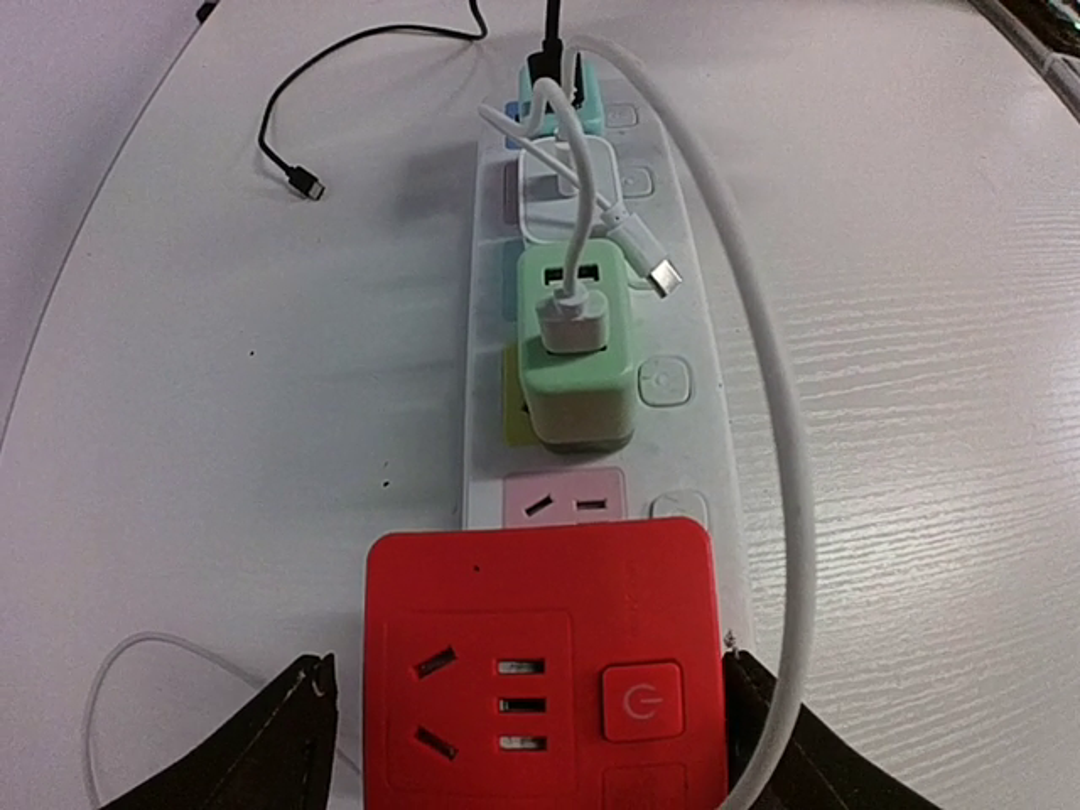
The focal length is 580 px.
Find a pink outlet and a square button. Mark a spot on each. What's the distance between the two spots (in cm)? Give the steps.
Pink outlet: pixel (583, 496), depth ~ 15.6 cm
Square button: pixel (643, 692), depth ~ 7.9 cm
Gap in the image plane ~ 1.8 cm
Depth gap = 15.6 - 7.9 = 7.7 cm
Total distance = sqrt(gap in the image plane**2 + depth gap**2) = sqrt(1.8**2 + 7.7**2) = 7.9 cm
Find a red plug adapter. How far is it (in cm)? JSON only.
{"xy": [542, 662], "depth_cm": 8.4}
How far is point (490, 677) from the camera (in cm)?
8.3
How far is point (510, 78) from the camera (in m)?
0.291
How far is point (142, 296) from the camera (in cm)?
26.1
